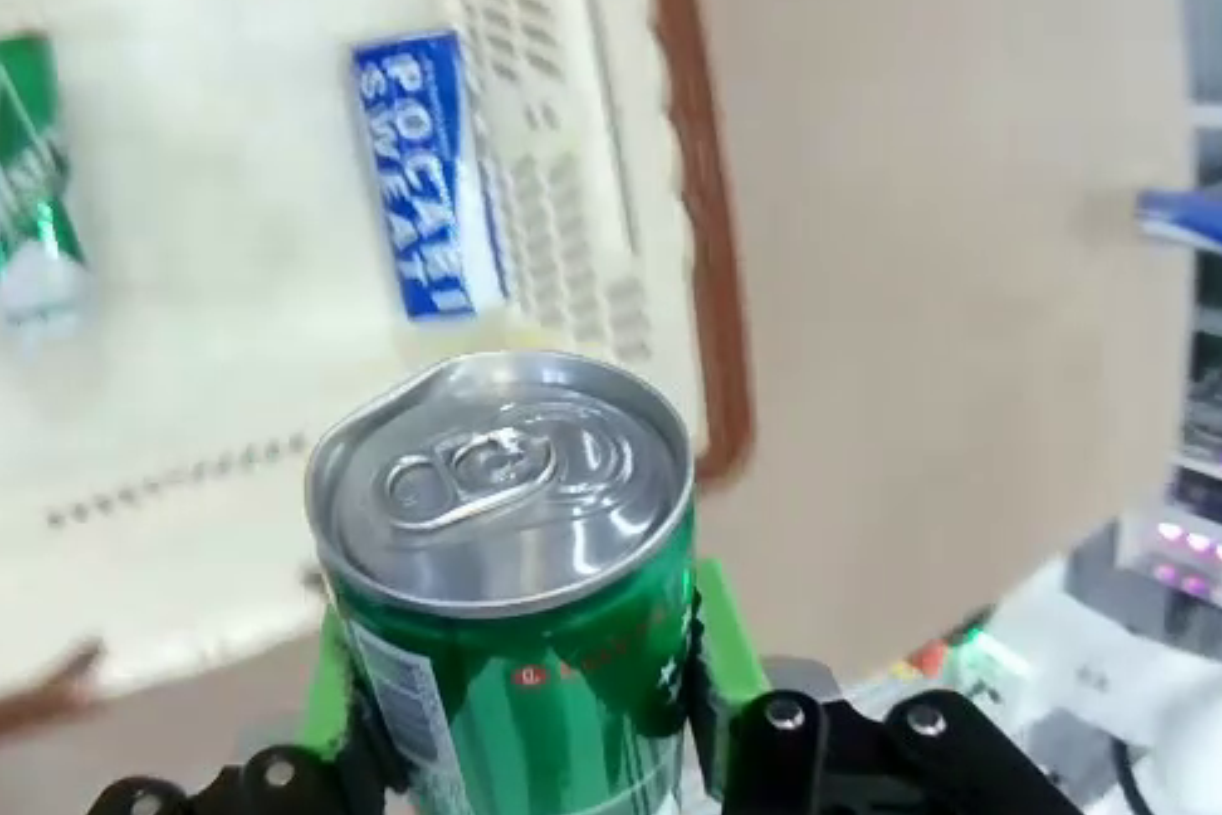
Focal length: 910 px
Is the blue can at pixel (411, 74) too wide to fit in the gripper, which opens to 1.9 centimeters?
Yep.
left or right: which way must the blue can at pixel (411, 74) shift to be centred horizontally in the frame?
right
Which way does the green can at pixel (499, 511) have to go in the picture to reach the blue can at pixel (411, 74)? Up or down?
up
